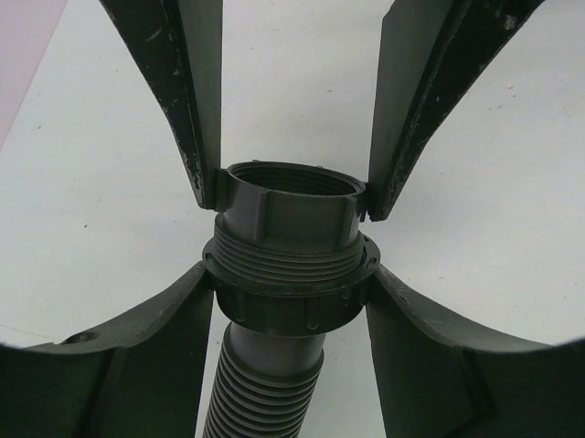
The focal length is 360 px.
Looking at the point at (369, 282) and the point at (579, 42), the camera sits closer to the point at (369, 282).
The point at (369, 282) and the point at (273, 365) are 49mm apart.
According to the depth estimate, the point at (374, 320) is 128mm from the camera.
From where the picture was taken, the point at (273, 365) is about 136mm away.
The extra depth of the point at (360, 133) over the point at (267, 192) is 203mm.
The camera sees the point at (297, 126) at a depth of 336mm.
